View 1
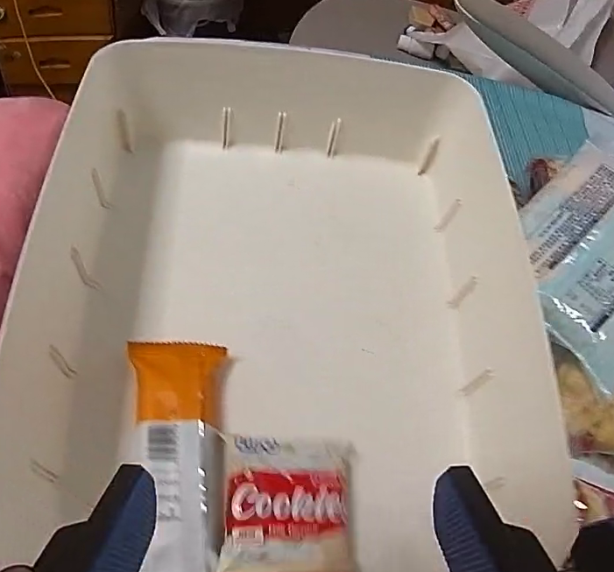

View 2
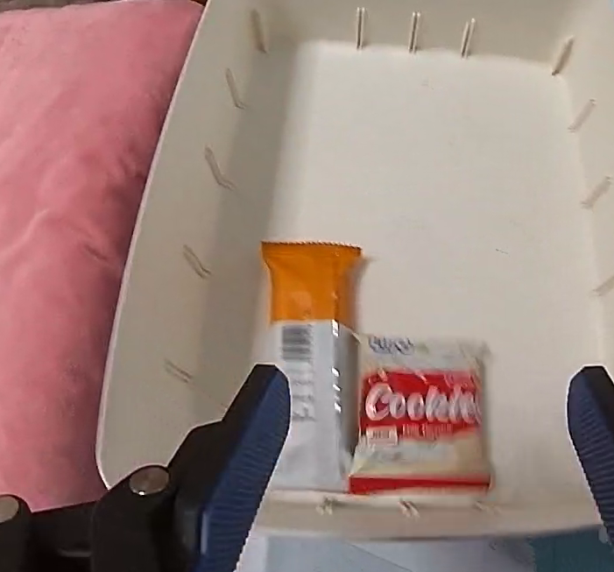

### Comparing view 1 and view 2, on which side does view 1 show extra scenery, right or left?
right

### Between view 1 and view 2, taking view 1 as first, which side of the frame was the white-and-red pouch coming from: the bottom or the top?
the bottom

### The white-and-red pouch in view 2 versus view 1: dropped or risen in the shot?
risen

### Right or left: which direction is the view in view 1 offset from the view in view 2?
right

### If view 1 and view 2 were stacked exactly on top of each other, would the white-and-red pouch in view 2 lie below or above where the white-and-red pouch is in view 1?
above

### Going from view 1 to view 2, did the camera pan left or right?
left

